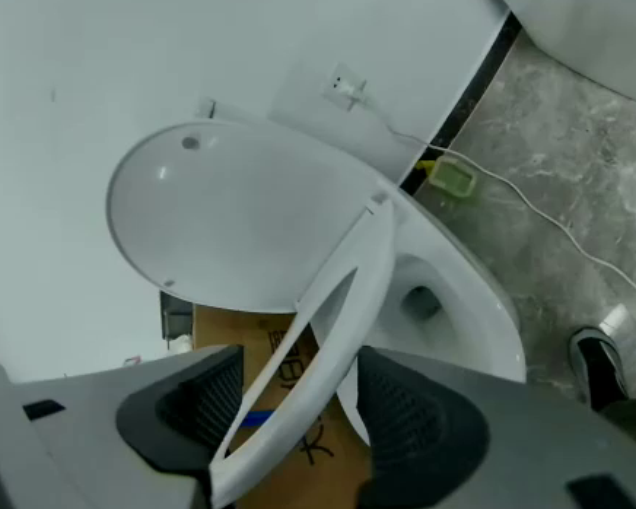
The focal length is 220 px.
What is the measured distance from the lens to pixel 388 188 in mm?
360

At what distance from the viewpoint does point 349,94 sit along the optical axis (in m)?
0.449

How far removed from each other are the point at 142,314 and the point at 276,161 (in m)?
0.903

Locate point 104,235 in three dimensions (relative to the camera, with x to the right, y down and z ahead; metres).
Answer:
(-0.601, -0.044, 0.462)

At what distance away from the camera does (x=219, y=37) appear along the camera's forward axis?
0.277m

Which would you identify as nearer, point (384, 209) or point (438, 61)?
point (384, 209)

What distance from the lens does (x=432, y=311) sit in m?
0.526

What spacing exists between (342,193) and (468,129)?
0.623m

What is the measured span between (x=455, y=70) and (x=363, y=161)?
0.400 metres

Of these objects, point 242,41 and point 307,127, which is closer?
point 242,41

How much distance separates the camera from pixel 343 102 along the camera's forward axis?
1.518 ft

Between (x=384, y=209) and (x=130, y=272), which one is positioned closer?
(x=384, y=209)

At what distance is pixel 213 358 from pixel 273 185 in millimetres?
256

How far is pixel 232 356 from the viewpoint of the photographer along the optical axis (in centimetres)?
8.6

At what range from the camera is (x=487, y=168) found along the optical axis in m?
0.553

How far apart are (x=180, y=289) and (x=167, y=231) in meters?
0.146

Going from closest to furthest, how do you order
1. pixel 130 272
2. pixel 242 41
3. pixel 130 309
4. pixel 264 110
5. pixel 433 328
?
1. pixel 242 41
2. pixel 264 110
3. pixel 433 328
4. pixel 130 272
5. pixel 130 309

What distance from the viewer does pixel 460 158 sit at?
2.047 ft

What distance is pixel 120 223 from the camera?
10.27 inches

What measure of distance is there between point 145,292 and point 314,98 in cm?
83.5

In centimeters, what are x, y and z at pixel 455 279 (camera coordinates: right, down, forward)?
(18.9, 3.6, 28.1)

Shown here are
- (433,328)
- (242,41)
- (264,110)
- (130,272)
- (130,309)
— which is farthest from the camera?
(130,309)

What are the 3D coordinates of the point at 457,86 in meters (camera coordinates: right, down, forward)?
(0.436, -0.496, 0.510)
